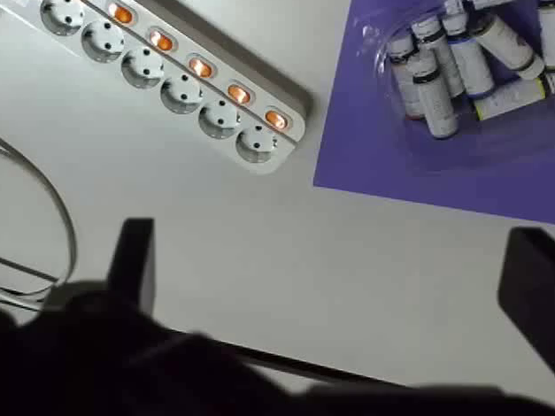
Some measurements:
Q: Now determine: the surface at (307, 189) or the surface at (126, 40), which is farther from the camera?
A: the surface at (307, 189)
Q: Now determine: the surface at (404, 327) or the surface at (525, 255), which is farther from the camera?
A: the surface at (404, 327)
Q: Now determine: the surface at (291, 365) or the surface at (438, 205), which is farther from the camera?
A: the surface at (291, 365)
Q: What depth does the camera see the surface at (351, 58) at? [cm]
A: 60.0cm
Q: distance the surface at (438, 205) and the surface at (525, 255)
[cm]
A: 53.9cm
